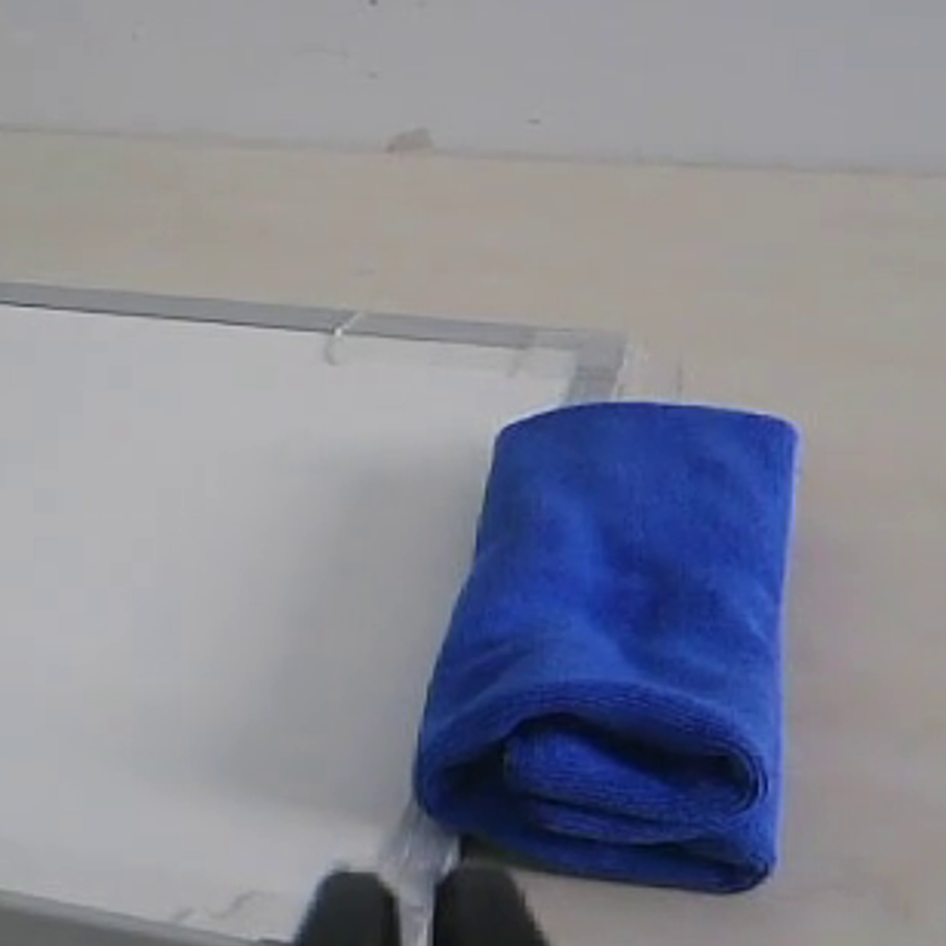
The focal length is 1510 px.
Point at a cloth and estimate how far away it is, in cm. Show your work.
Pixel: (628, 637)
Endpoints: (451, 626), (781, 656)
Size in the image = √((781 - 451)² + (656 - 626)²) = 331 px
True size ≈ 7.9 cm
Distance from the camera = focal length · true size / size in the image = 1510 · 7.9 / 331 = 36.0 cm
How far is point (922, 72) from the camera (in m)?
0.610
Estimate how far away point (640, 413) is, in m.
0.429
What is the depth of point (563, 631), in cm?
35.5
